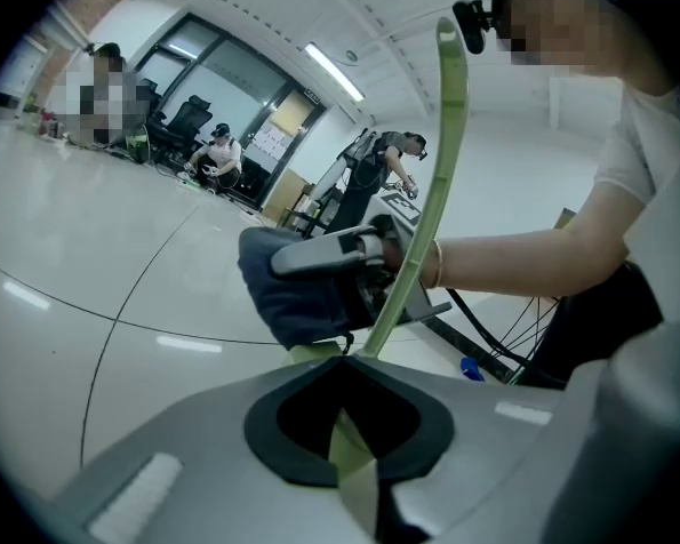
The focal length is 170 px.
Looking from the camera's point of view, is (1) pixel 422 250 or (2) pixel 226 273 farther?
(2) pixel 226 273

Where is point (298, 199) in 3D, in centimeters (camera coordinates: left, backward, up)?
(69.0, -274.5, 123.1)

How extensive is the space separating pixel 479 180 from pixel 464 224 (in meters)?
0.567

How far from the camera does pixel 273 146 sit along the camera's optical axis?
2.664m

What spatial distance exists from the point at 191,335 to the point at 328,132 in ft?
12.709

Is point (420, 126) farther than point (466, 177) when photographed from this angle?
Yes

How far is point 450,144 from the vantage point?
0.101 meters

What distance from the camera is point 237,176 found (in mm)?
1909

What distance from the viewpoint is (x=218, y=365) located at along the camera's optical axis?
0.537ft

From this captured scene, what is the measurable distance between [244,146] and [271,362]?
3.557 meters

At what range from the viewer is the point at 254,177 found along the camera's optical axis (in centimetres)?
275.5

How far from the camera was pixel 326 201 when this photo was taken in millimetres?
2151

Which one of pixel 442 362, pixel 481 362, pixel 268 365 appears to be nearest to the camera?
pixel 268 365

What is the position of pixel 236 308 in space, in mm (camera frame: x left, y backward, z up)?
(188, -279, -65)

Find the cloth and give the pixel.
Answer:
(292, 295)

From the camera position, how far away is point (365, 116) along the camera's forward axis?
288.6 centimetres

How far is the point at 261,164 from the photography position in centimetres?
269.4

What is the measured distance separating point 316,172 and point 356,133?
1219 millimetres
